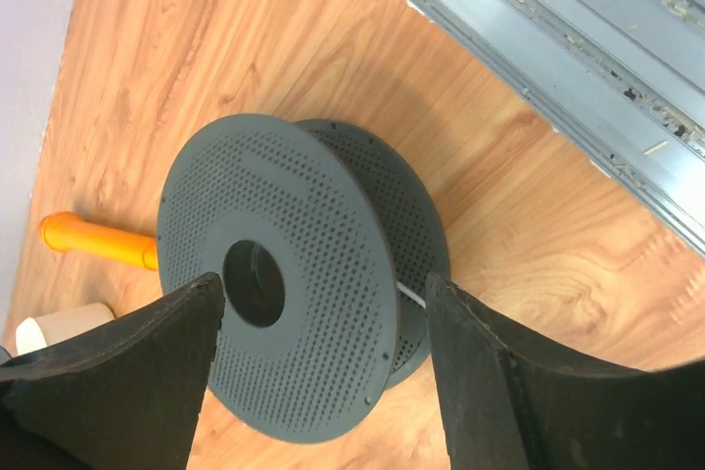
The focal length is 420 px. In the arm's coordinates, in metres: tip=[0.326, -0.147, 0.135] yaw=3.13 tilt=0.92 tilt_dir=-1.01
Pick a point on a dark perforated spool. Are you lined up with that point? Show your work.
Dark perforated spool: at (336, 245)
Where the gripper would land if it went straight down: (389, 258)
Gap right in the picture ~ -0.030 m
Gap up in the picture ~ 0.004 m
Picture right, in the arm's axes = (cos(yaw), sin(yaw)) = (cos(3.13), sin(3.13)) = (-1.000, 0.012)
Picture up, in the arm's axes = (-sin(yaw), cos(yaw)) = (-0.012, -1.000)
Move = gap right * picture right + gap up * picture up = -0.030 * (-1.000, 0.012) + 0.004 * (-0.012, -1.000) = (0.030, -0.004) m
Goal = tip + move = (0.326, -0.147) + (0.030, -0.004) = (0.356, -0.151) m
Length of the move = sqrt(0.030**2 + (-0.004)**2) = 0.030 m
Lined up (within 0.02 m)? 0.030 >= 0.02, so no
